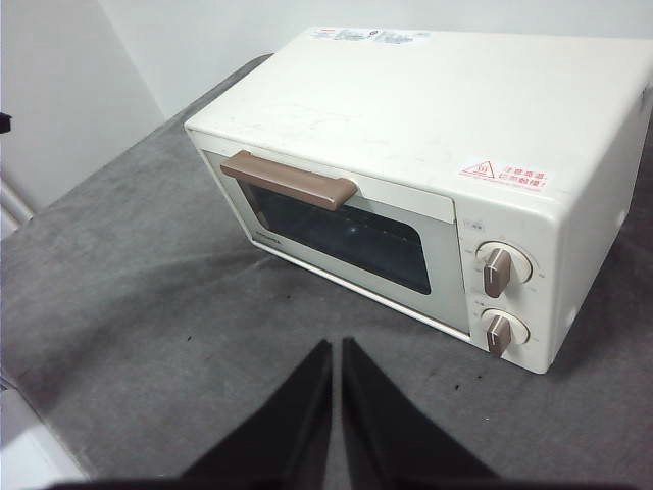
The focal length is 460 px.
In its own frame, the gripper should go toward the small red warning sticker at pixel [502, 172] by 10.3cm right and 1.1cm up.
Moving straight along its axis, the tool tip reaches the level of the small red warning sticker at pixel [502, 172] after 17.6cm.
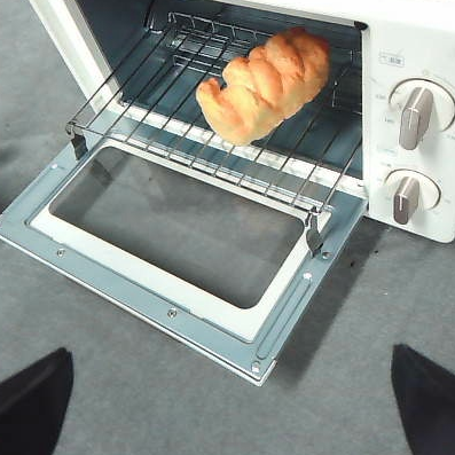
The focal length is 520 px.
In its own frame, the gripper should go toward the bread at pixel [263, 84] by 2.3cm right and 4.1cm up.
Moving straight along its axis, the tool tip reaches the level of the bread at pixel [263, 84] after 29.0cm.
